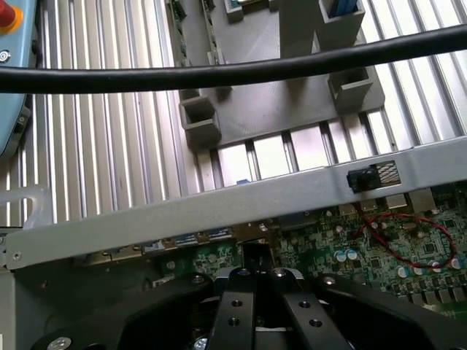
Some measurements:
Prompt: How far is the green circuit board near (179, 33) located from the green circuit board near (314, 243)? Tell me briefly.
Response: I'd say 265 millimetres.

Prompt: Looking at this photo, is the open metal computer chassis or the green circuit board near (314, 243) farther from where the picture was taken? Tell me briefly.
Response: I think the open metal computer chassis.

